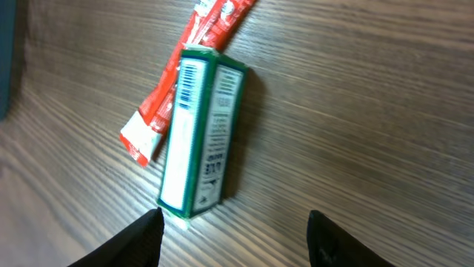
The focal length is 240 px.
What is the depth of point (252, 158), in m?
0.152
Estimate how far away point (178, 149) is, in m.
0.133
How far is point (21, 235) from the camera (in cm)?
28.2
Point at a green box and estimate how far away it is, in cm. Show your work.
Location: (211, 78)
Opposite edges: (182, 217), (216, 52)
Apparent size = √((216 - 182)² + (217 - 52)²) = 168 px
True size ≈ 9.2 cm
Distance = focal length × true size / apparent size = 240 × 9.2 / 168 = 13.1 cm
